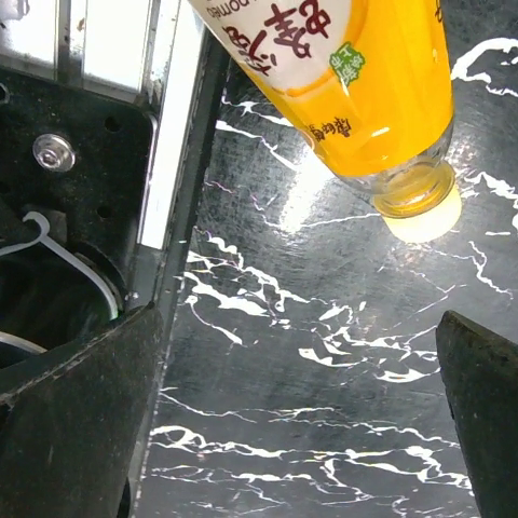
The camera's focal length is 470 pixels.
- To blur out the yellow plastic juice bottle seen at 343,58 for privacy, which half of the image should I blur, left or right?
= right
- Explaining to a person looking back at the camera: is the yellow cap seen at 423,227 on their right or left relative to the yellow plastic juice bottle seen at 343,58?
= left
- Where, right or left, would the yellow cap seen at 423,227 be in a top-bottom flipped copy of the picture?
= right
